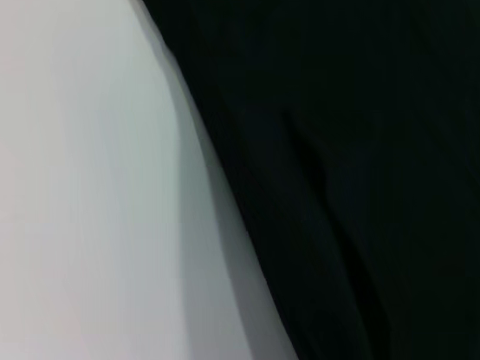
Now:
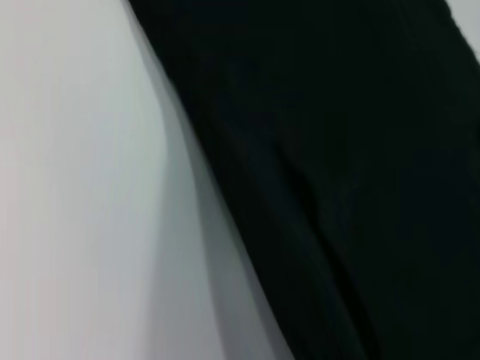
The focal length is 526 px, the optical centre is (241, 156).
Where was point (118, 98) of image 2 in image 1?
[117, 83]
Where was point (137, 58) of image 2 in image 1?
[135, 37]
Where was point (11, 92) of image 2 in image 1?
[1, 87]
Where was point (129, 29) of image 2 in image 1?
[125, 5]
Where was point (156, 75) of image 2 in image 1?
[157, 54]
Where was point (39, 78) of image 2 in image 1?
[30, 69]
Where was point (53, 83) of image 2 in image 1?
[45, 74]
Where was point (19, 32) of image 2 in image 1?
[5, 20]
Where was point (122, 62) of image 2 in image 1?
[119, 42]
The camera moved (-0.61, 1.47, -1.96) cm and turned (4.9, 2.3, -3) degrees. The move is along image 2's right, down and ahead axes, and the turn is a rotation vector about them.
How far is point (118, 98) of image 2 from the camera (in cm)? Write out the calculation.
In image 1: (117, 83)
Lens distortion: small
Without the rotation = (117, 83) rotated by (-4.9, -2.3, 3) degrees = (99, 121)
Disparity in y = 121 − 98 = 23 px
Pixels from centre = 121 − 156 = -35 px
Depth = (focal length × move down − pixels from centre × move ahead) / disparity = (526 × 1.47 − (-35) × (-1.96)) / 23 = (773.22 − 68.6) / 23 = 704.62 / 23 = 30.6 cm
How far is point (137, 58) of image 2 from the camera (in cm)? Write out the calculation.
In image 1: (135, 37)
Lens distortion: small
Without the rotation = (135, 37) rotated by (-4.9, -2.3, 3) degrees = (120, 77)
Disparity in y = 77 − 58 = 19 px
Pixels from centre = 77 − 156 = -79 px
Depth = (focal length × move down − pixels from centre × move ahead) / disparity = (526 × 1.47 − (-79) × (-1.96)) / 19 = (773.22 − 154.84) / 19 = 618.38 / 19 = 32.5 cm
